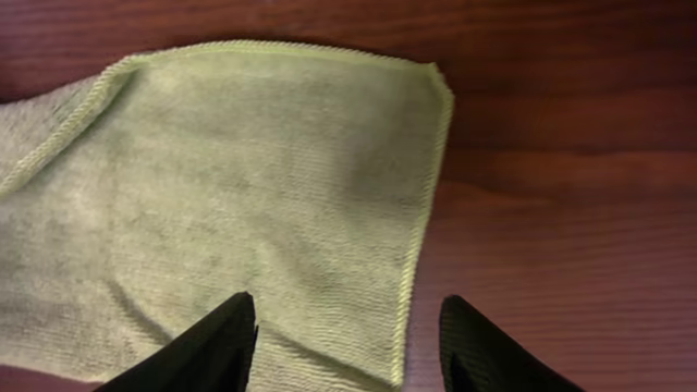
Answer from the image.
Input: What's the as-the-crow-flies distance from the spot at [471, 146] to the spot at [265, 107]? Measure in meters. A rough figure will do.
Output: It comes to 0.10 m.
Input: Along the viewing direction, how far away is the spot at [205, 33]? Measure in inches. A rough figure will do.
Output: 7 in.
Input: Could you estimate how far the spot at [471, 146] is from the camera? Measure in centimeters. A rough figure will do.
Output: I'd say 16 cm.
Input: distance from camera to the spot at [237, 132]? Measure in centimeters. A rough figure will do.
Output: 17 cm or so.
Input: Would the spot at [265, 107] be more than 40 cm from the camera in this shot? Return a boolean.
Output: False
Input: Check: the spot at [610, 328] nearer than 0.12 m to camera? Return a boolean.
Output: False
